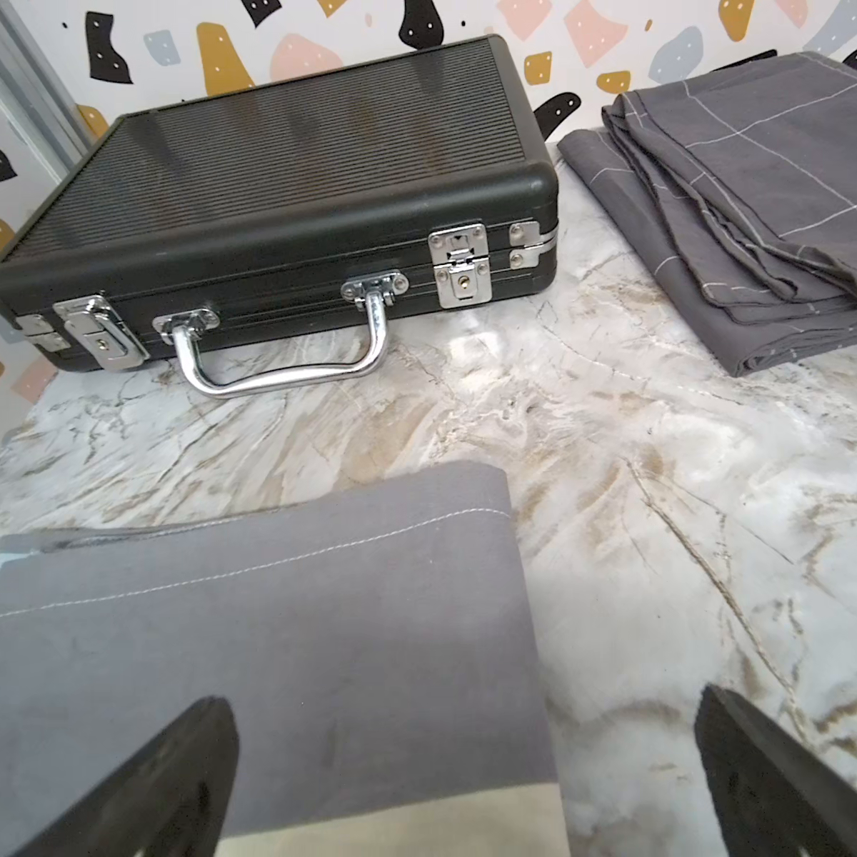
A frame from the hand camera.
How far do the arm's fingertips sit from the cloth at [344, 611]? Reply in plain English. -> roughly 3.7 inches
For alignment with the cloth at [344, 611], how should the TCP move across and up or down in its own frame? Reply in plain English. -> Move 1.8 inches to the left and 1.8 inches down.
